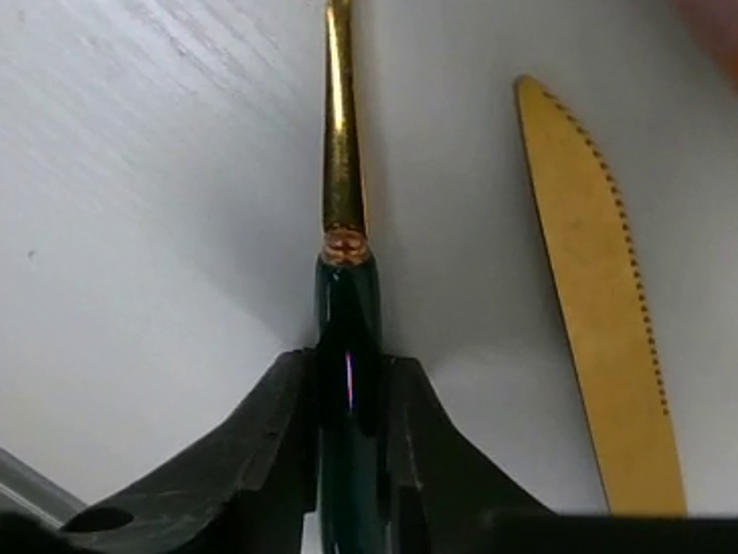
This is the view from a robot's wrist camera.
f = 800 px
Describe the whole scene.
Two dark gripper jaws are closed around a glossy dark green handle that leads to a narrow gold-coloured metal part. To the right, a gold-coloured knife with a serrated edge lies on a white surface. A grey bar shows at the lower left, and a blurry pinkish shape is at the upper right corner.
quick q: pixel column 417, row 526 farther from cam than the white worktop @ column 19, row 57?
no
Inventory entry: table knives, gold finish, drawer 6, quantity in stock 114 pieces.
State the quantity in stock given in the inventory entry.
The quantity in stock is 114 pieces.
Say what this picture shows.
A dark gripper holds a slim item with a glossy dark green handle and a gold metal section, beside a gold-coloured knife on a white surface.
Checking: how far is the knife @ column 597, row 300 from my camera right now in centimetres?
I'd say 13.4 cm.
